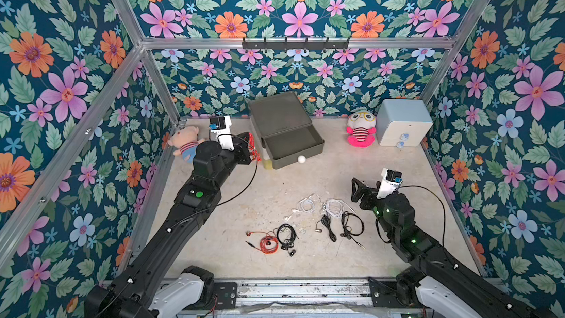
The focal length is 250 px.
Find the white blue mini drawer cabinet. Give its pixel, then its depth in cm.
(399, 123), 100.6 cm
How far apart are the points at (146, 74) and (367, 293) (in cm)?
113.8
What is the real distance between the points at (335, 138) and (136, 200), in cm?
86.5
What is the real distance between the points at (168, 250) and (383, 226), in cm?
52.9
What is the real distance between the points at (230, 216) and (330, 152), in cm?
50.1
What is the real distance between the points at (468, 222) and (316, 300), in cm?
63.4
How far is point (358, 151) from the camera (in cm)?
110.4
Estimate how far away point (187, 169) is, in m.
1.043
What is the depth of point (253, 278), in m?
0.804
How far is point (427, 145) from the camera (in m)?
1.166
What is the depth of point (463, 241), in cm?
87.0
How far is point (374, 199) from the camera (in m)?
0.728
